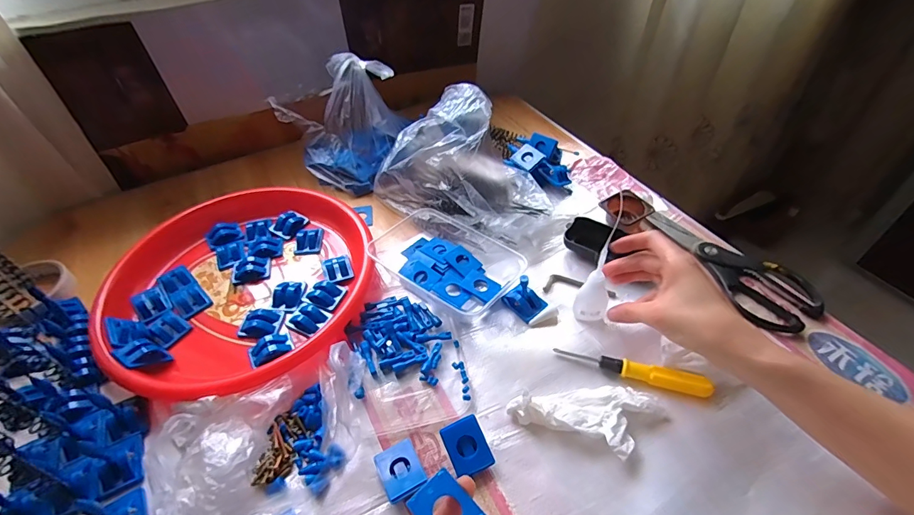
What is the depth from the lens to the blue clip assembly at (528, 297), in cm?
46.1
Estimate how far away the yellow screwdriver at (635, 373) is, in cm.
40.8
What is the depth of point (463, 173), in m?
0.491
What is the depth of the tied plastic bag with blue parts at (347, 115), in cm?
62.3
